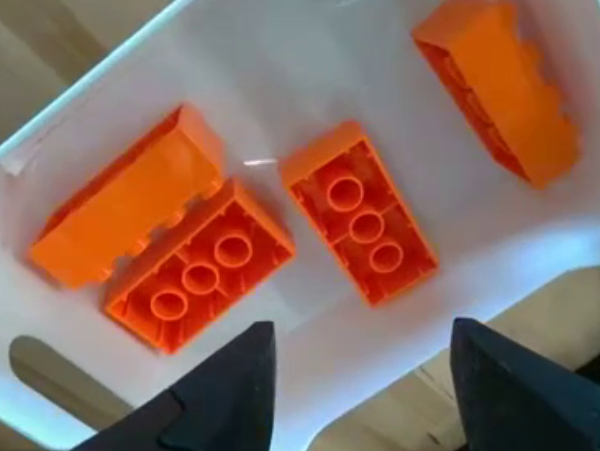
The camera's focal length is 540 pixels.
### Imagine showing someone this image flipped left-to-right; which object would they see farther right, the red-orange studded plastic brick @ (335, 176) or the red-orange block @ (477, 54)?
the red-orange studded plastic brick

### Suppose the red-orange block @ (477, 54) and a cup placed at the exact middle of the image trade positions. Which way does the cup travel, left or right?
right

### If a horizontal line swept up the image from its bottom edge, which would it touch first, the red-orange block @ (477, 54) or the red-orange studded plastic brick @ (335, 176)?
the red-orange studded plastic brick

